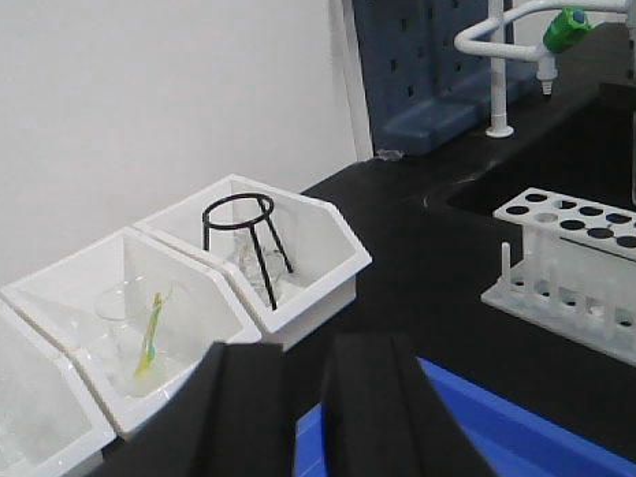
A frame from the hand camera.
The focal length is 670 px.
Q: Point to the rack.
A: (623, 272)
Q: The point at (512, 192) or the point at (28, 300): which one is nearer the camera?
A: point at (28, 300)
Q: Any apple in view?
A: no
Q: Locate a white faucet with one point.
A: (512, 49)
